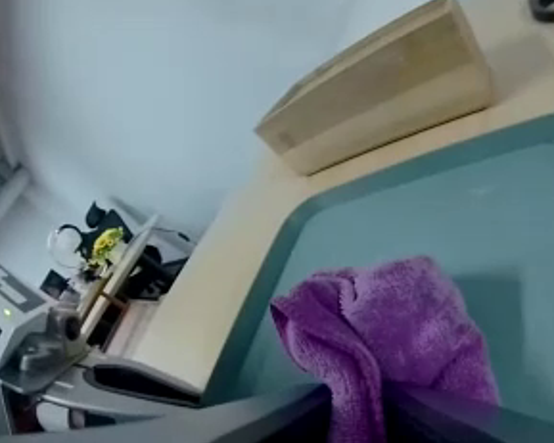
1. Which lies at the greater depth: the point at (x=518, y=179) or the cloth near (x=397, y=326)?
the point at (x=518, y=179)
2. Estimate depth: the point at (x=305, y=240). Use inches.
10.5 in
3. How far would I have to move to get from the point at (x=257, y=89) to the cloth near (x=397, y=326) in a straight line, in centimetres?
101.8 cm
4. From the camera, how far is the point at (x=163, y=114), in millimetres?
1272 mm
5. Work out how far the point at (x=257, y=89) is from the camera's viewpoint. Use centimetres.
97.9 cm
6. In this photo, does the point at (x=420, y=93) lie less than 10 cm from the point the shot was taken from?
no
